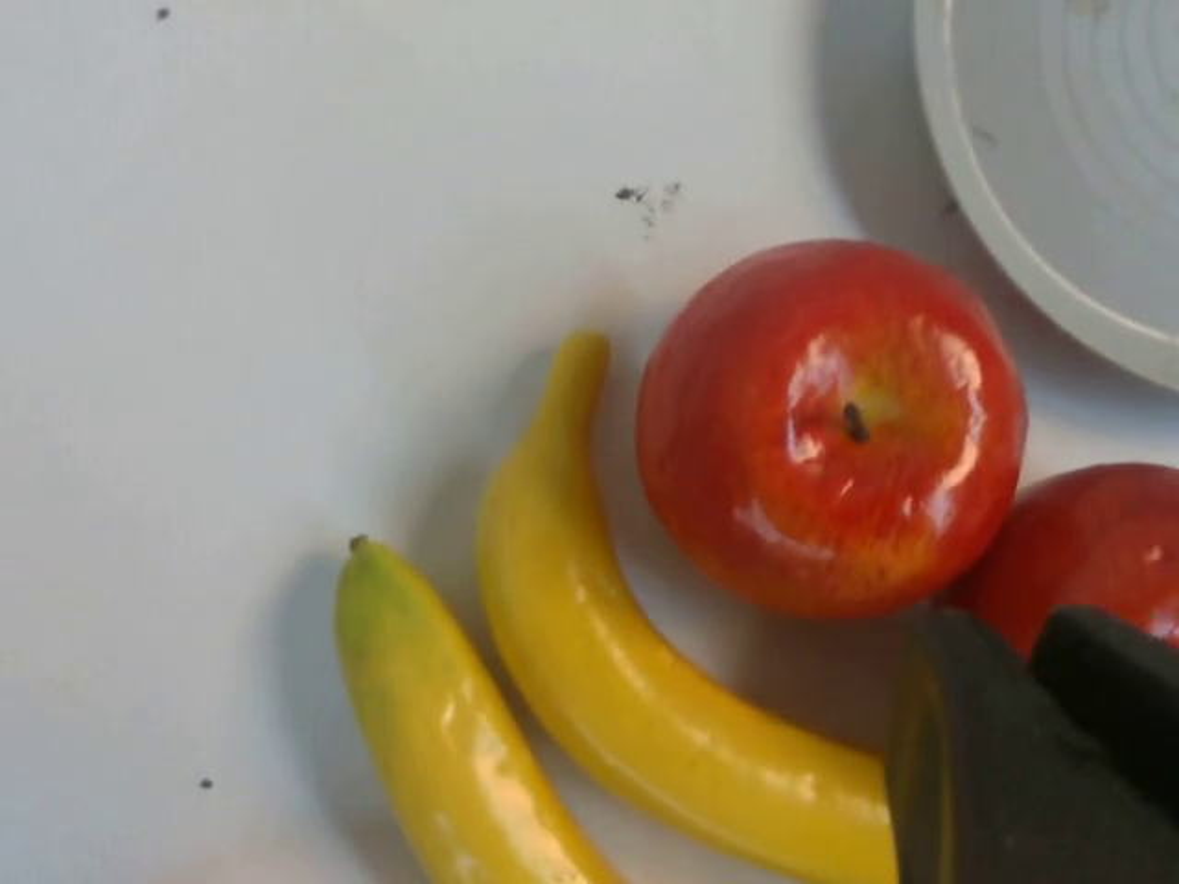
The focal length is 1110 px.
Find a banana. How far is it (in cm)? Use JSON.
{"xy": [485, 820], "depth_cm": 25.6}
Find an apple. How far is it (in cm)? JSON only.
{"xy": [833, 415], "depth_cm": 21.9}
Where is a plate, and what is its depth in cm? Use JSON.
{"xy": [1050, 93], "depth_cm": 27.6}
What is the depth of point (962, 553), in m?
0.23
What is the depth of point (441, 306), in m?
0.29
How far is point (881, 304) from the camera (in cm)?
22.0
